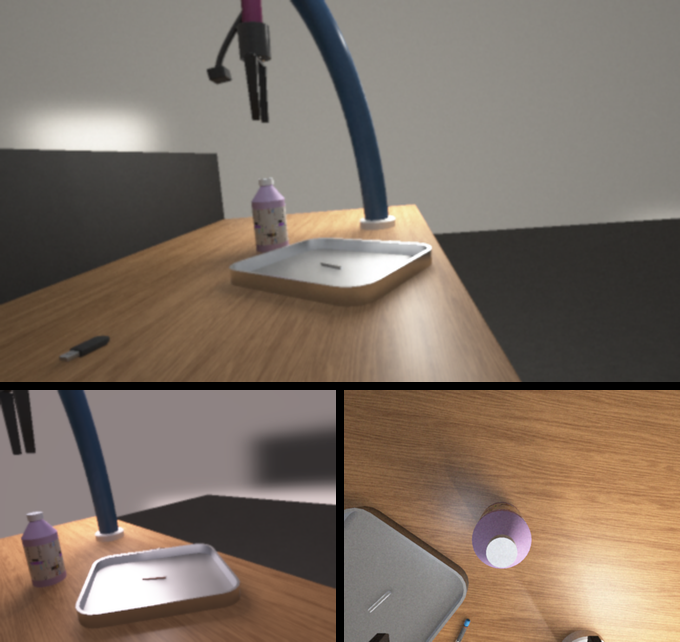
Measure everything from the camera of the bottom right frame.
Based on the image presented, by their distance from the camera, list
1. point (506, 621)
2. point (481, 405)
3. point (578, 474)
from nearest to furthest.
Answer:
1. point (481, 405)
2. point (578, 474)
3. point (506, 621)

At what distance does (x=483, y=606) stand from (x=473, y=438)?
0.276 m

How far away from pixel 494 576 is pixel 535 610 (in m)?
0.095

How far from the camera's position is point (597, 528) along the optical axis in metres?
0.370

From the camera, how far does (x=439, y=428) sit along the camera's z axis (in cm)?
33.4

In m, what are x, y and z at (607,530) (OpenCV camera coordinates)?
(0.160, 0.023, 0.371)

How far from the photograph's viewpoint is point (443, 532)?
35.9cm

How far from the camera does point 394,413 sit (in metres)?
0.328

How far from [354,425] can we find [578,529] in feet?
1.238

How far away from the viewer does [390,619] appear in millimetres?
376

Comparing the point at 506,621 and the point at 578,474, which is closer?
the point at 578,474

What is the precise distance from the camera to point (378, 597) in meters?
0.369

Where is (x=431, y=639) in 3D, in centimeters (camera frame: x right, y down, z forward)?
(-13.0, 20.0, 36.2)

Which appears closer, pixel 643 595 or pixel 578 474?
pixel 578 474

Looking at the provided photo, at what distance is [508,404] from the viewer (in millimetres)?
333

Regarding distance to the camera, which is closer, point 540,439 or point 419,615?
point 540,439

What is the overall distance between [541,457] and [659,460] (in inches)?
7.51

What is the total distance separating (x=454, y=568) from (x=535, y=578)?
5.35 inches

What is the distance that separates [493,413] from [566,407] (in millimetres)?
109

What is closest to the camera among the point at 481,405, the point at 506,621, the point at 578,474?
the point at 481,405

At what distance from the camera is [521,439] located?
34.2cm

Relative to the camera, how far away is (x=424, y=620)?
1.242 feet

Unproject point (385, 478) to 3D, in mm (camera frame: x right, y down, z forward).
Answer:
(-195, -58, 342)
